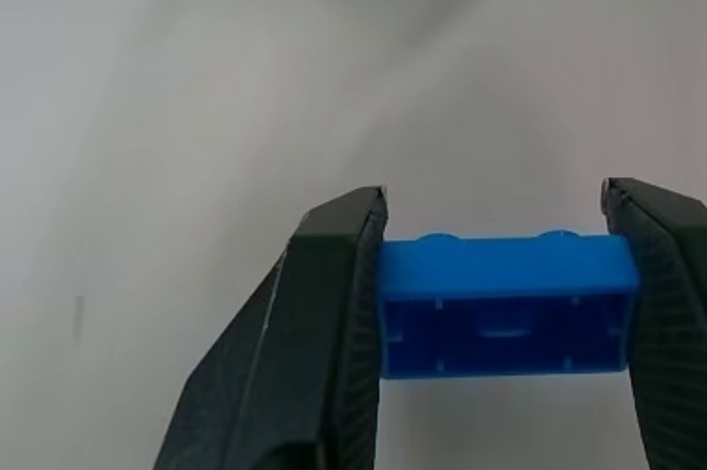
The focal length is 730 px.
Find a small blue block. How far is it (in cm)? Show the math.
Location: (504, 309)
Edge pixels: (382, 307), (632, 303)
Span in the image = √((632 - 382)² + (307 - 303)²) = 250 px
Actual span ≈ 2.8 cm
Distance from the camera = focal length · actual span / span in the image = 730 · 2.8 / 250 = 8.2 cm
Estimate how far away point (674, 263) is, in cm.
7.4
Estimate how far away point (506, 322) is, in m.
0.08
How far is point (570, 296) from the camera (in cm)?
8.2
